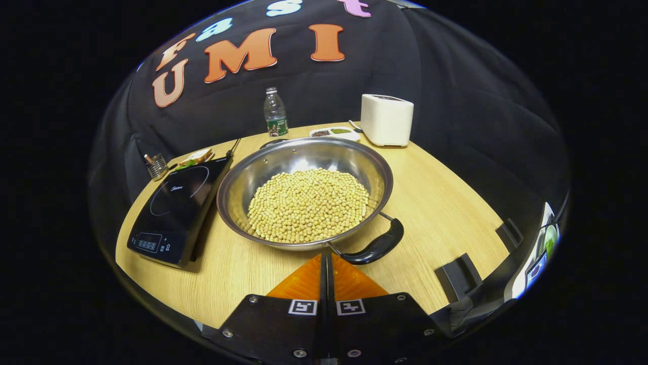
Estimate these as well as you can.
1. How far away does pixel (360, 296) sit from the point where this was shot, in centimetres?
The depth is 7.6 cm.
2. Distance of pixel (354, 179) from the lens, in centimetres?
Its depth is about 28.5 cm.
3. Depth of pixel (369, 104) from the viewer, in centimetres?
The depth is 41.8 cm.
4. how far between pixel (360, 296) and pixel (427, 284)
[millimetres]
Around 136 mm.
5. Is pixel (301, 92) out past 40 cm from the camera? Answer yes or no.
Yes
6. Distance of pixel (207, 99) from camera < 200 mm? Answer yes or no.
No
